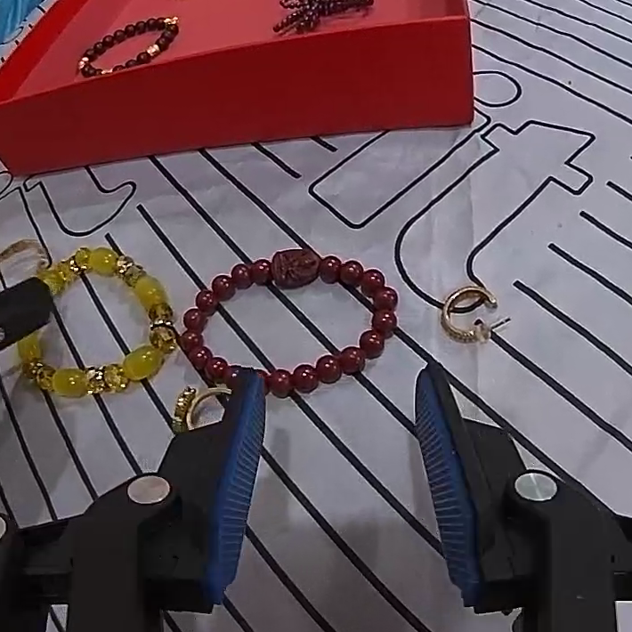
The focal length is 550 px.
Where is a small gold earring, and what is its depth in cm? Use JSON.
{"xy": [467, 299], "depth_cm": 17.1}
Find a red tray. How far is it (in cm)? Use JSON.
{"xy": [388, 67], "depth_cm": 19.2}
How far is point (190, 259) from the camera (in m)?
0.204
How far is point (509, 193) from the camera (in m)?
0.192
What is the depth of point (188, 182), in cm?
22.8
